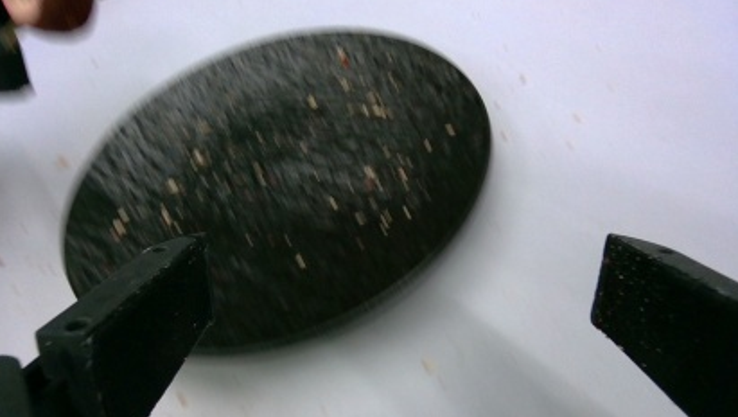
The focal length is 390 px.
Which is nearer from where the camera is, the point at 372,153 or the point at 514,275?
the point at 514,275

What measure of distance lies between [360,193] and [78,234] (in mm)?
133

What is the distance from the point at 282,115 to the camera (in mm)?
226

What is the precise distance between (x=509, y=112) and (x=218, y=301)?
172 millimetres

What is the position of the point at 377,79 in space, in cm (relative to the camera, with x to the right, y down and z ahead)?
(0.5, -7.4, 22.4)

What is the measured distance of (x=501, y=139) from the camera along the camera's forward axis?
0.200m

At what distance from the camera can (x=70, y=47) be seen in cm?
36.5

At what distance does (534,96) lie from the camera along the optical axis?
0.215 m

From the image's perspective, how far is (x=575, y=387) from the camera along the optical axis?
128mm

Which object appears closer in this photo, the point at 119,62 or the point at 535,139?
the point at 535,139

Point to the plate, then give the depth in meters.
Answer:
[282,175], 0.199 meters

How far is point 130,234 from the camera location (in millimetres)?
183

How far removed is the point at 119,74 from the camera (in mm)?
315

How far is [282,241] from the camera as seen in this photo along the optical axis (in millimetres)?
171

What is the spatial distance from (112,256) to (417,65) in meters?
0.180

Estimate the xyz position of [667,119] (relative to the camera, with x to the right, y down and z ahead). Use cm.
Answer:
(14.5, -4.3, 18.9)

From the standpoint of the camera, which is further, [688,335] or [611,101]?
[611,101]

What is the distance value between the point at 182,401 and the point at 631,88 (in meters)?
0.257
